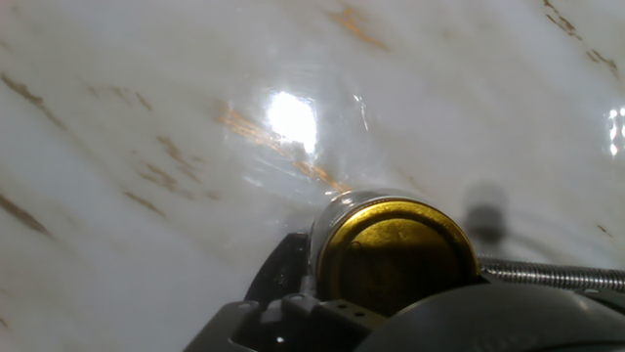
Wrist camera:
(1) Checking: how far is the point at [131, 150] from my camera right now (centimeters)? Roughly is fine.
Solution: Somewhere near 28 centimeters.
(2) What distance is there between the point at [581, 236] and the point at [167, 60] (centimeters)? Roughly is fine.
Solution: My estimate is 29 centimeters.
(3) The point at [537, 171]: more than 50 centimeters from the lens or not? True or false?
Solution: False
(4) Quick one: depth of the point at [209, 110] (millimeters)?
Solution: Roughly 280 millimeters from the viewpoint.
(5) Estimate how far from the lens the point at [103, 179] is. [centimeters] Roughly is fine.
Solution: About 28 centimeters from the camera.
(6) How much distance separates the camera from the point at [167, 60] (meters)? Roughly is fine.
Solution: 0.28 meters.
